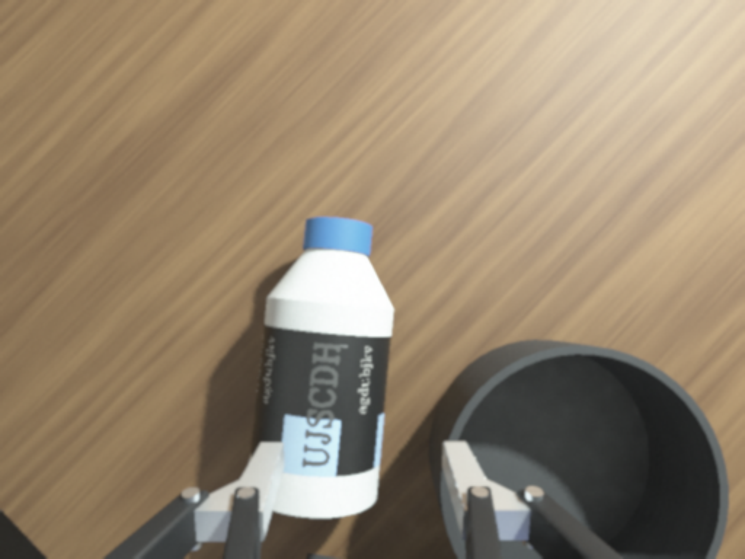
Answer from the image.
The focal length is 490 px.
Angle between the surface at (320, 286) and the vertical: 57 degrees
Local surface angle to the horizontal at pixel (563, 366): 0 degrees
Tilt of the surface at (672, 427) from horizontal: 90 degrees
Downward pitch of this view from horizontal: 86 degrees
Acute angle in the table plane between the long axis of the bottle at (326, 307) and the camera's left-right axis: 85 degrees
